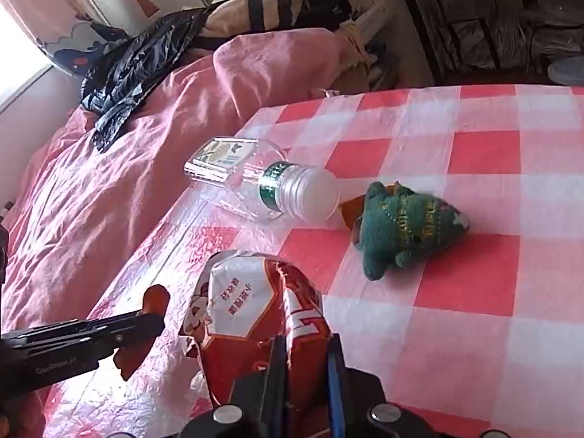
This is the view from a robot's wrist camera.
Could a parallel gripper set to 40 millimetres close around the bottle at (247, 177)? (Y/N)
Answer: N
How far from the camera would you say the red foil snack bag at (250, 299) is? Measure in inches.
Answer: 5 inches
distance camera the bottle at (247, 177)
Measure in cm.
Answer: 27 centimetres
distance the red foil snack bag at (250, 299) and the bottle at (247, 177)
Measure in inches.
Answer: 6 inches
